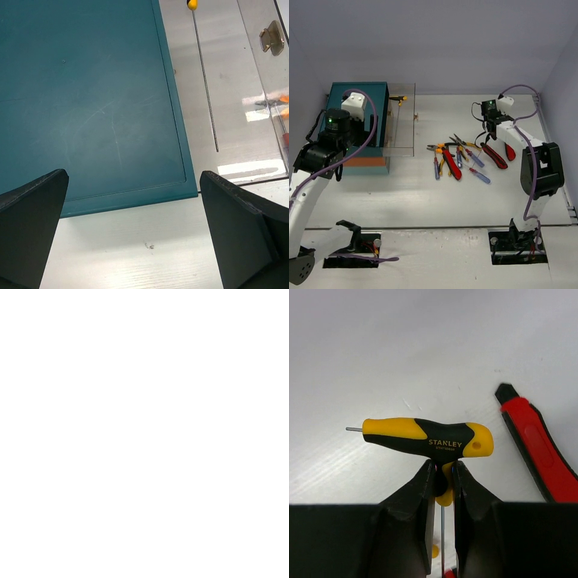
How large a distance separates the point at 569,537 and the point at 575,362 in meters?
0.257

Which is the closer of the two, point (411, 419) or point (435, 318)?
point (411, 419)

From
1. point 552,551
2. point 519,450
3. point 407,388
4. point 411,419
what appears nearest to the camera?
point 552,551

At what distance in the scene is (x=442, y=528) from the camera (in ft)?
0.766

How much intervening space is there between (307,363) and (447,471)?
8.12 inches

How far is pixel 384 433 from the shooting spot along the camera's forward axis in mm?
126

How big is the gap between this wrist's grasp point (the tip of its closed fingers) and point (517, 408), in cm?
10.7

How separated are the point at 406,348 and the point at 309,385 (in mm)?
107

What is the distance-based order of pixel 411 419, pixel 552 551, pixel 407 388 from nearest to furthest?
1. pixel 552 551
2. pixel 411 419
3. pixel 407 388

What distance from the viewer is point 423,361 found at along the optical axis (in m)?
0.244

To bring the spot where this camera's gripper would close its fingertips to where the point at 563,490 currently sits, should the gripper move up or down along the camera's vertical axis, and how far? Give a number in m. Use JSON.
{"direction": "down", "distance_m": 0.032}

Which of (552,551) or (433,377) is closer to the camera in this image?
(552,551)

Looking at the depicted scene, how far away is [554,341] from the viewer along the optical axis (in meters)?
0.238

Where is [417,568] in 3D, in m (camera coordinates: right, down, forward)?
(-0.005, 0.041, 0.071)

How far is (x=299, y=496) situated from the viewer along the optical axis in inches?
9.63

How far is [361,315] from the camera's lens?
25.1 cm

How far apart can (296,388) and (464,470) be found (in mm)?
215

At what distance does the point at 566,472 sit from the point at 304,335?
0.972ft

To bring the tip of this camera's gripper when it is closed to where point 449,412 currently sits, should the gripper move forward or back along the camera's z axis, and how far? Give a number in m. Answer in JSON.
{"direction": "forward", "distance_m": 0.091}

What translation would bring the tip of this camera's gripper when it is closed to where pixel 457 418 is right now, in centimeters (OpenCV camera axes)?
(1.7, -3.5, 9.0)

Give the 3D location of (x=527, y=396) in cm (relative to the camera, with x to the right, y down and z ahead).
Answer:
(9.5, -3.7, 23.6)

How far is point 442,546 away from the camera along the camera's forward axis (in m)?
0.232

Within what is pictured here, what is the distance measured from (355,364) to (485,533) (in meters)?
0.241

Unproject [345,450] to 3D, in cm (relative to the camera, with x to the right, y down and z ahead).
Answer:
(-8.9, 1.7, 24.4)

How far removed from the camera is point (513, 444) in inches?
9.23

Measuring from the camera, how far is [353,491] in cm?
24.2
